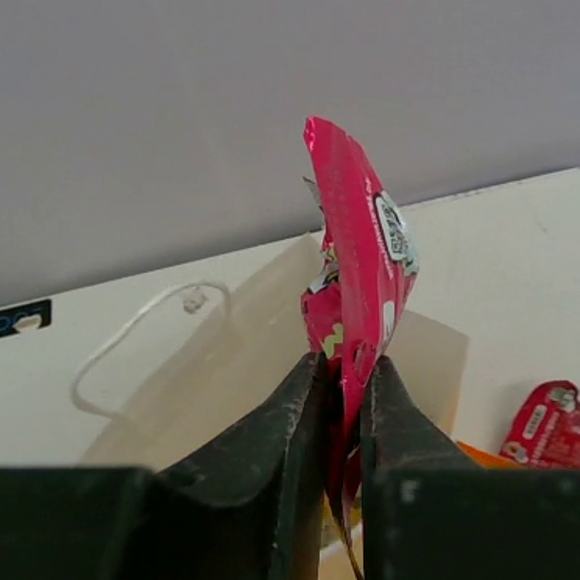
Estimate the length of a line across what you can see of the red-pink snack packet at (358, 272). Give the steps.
Real size ≈ 7.2 cm
Endpoints: (355, 495), (361, 149)
Size in the image = √((361 − 355)² + (495 − 149)²) = 346 px
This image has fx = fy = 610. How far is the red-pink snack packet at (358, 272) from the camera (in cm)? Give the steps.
Distance = focal length × real size / size in the image = 610 × 7.2 / 346 = 12.7 cm
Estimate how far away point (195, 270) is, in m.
0.67
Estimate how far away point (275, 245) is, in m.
0.68
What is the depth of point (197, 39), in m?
0.46
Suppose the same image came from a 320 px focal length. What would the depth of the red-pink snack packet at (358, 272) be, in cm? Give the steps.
Distance = focal length × real size / size in the image = 320 × 7.2 / 346 = 6.7 cm
